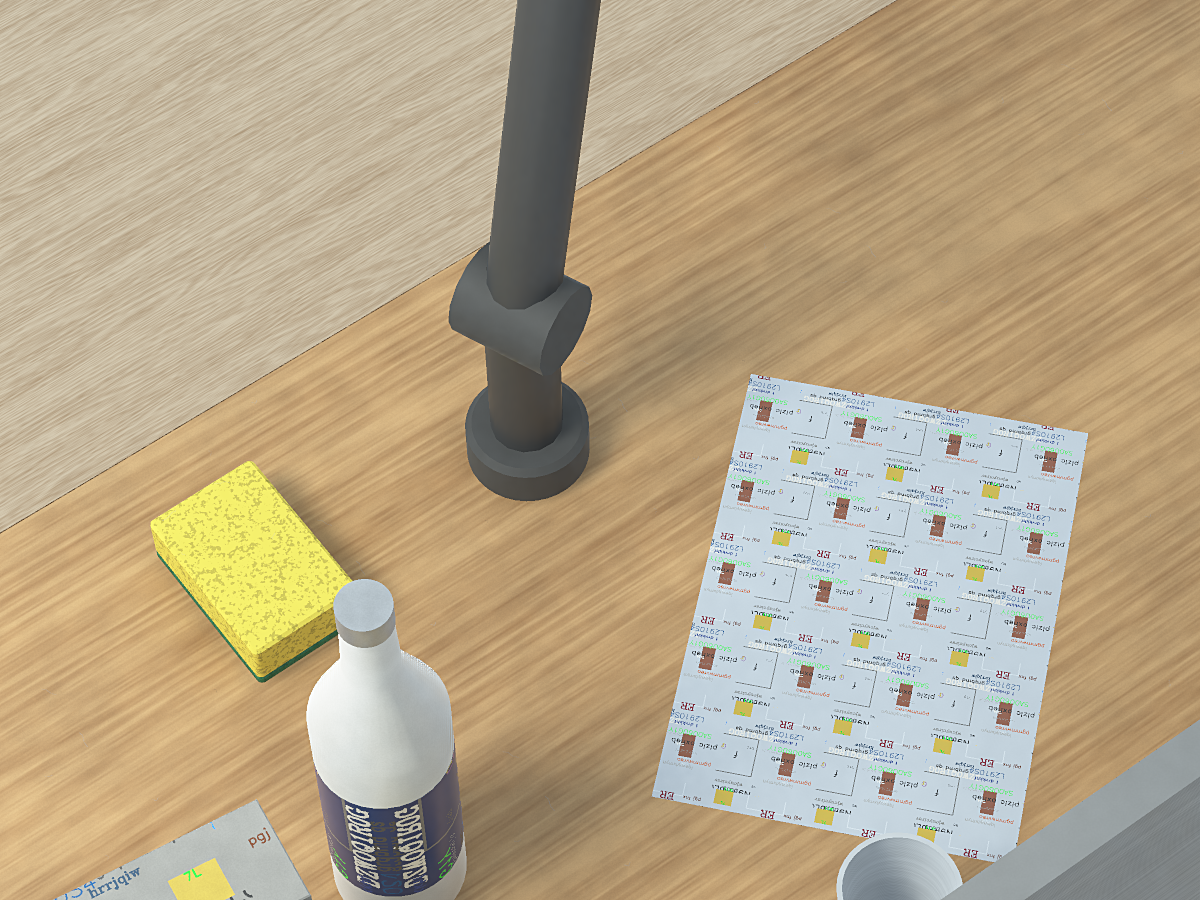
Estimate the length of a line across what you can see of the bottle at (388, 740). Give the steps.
Real size ≈ 7.5 cm
Opposite edges: (311, 749), (453, 734)
Apparent size = √((453 - 311)² + (749 - 734)²) = 143 px
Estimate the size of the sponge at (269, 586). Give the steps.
Real size ≈ 11.9 cm
Opposite edges: (195, 494), (318, 647)
Apparent size = √((318 - 195)² + (647 - 494)²) = 196 px
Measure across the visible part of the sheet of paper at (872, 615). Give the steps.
Real size ≈ 21.0 cm
Opposite edges: (701, 584), (1050, 649)
Apparent size = √((1050 - 701)² + (649 - 584)²) = 355 px
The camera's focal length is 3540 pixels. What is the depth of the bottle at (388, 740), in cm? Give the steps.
Distance from the camera = focal length × real size / apparent size = 3540 × 7.5 / 143 = 185.7 cm
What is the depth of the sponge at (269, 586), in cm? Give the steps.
Distance from the camera = focal length × real size / apparent size = 3540 × 11.9 / 196 = 214.9 cm
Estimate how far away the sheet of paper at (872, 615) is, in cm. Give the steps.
Distance from the camera = focal length × real size / apparent size = 3540 × 21.0 / 355 = 209.4 cm
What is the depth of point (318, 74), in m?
3.239
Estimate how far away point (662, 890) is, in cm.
200.5
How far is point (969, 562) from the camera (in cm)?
211.6
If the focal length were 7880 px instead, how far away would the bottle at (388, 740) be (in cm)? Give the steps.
Distance from the camera = focal length × real size / apparent size = 7880 × 7.5 / 143 = 413.3 cm
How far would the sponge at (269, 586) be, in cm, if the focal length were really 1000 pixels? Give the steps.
Distance from the camera = focal length × real size / apparent size = 1000 × 11.9 / 196 = 60.7 cm
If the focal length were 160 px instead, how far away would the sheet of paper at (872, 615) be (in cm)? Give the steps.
Distance from the camera = focal length × real size / apparent size = 160 × 21.0 / 355 = 9.5 cm
